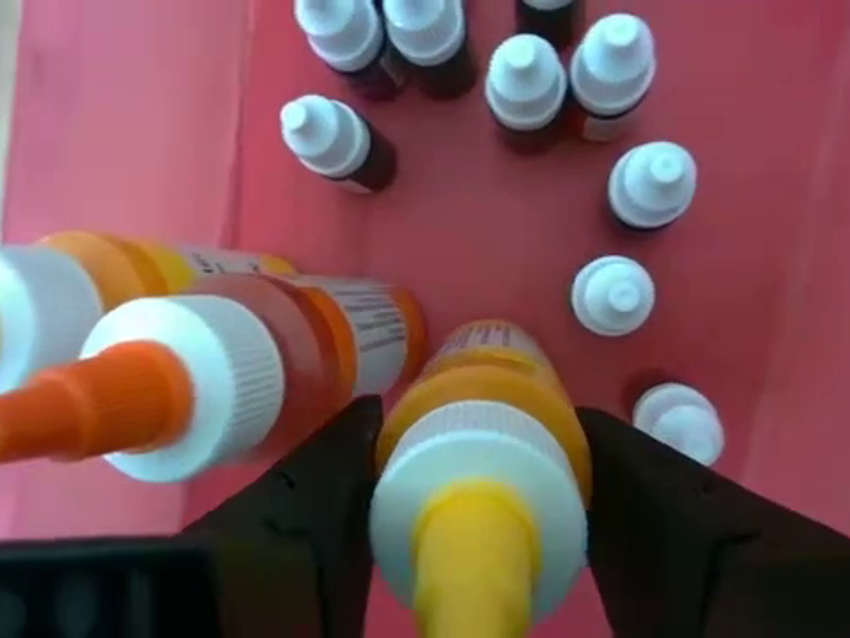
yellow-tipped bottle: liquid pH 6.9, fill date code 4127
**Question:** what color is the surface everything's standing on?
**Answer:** Pinkish red

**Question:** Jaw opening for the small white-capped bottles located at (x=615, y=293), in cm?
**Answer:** 1.8

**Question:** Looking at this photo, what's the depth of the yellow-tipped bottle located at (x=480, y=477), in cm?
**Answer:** 7.1

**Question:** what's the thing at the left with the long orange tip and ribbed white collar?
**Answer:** A squeeze bottle

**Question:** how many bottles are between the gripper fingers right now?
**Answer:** There is one bottle between the fingers.

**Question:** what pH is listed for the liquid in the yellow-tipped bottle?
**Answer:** The listed pH is 6.9.

